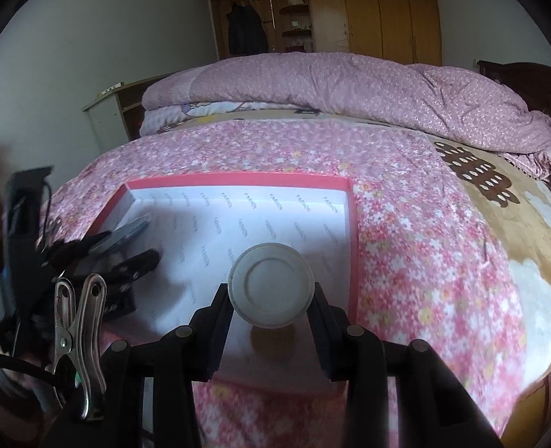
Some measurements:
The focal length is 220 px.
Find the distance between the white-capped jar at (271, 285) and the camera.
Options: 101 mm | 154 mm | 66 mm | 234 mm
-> 101 mm
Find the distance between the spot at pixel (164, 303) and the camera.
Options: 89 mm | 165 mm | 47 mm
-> 165 mm
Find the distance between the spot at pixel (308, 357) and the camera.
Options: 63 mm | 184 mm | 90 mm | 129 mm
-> 129 mm
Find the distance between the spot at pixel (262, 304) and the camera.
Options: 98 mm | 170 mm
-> 98 mm
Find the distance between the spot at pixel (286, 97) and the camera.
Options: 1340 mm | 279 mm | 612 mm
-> 612 mm
